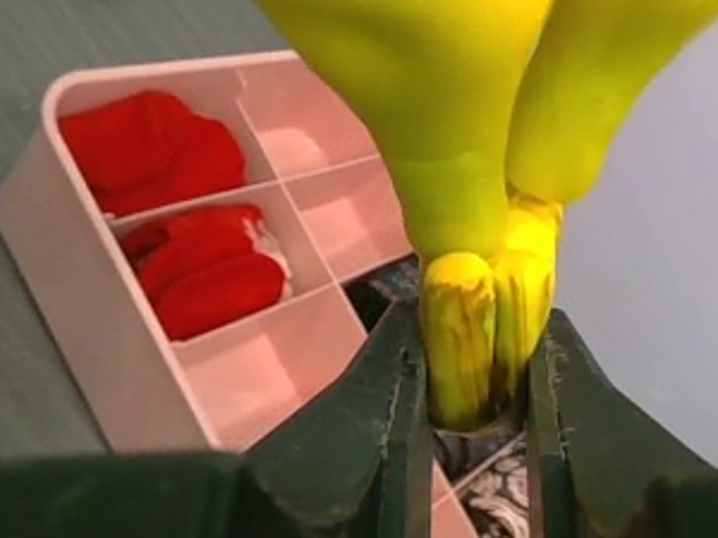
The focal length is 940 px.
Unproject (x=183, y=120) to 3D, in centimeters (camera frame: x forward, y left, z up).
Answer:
(45.3, 8.1, 7.0)

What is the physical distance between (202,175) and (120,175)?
39mm

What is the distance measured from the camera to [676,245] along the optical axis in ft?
2.010

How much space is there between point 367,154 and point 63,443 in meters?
0.252

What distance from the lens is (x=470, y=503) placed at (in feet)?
1.534

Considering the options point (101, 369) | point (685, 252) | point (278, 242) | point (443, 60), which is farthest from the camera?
point (685, 252)

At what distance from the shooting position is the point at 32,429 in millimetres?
422

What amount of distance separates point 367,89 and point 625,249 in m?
0.567

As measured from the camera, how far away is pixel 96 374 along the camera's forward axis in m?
0.422

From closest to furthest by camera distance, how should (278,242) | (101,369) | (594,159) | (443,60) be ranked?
(443,60) < (594,159) < (101,369) < (278,242)

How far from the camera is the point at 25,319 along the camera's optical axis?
44.2cm

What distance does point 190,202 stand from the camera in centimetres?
43.7

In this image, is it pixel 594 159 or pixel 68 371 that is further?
pixel 68 371

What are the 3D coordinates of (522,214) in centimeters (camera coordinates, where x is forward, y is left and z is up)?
(12.0, -2.1, 0.7)

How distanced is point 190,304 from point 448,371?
30.8cm

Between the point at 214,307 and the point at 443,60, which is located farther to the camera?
the point at 214,307

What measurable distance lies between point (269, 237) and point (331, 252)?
0.299 ft

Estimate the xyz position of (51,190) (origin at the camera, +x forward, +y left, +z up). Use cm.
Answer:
(40.2, 12.3, 3.3)

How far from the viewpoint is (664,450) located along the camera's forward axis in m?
0.087

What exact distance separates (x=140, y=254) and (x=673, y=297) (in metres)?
0.376

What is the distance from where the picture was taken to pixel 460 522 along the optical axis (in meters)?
0.459

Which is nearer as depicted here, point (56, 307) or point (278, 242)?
point (56, 307)

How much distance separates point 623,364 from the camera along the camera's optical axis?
675mm
